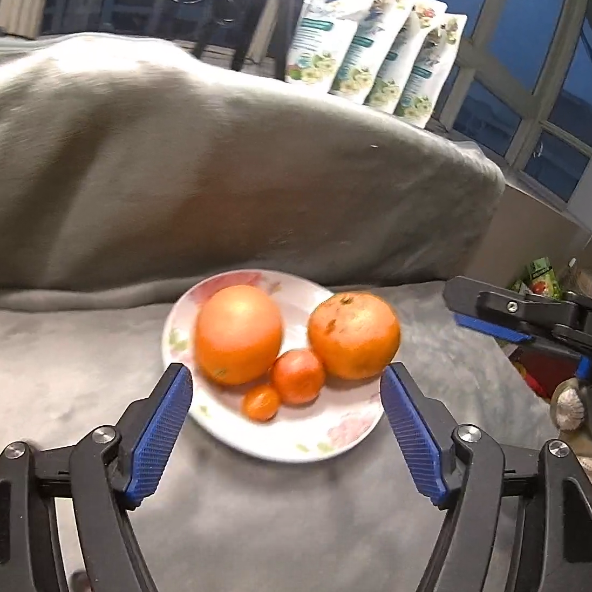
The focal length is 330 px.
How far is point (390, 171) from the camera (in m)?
0.298
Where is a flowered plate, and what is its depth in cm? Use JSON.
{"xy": [321, 430], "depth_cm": 21.3}
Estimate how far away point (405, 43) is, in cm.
37.4
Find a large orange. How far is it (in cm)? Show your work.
Pixel: (240, 325)
Endpoints: (239, 285), (239, 383)
Span in pixels = 383 - 285 = 98 px
Real span ≈ 6.8 cm
Distance = focal length * real span / span in pixels = 330 * 6.8 / 98 = 22.9 cm
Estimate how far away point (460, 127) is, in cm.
126.2
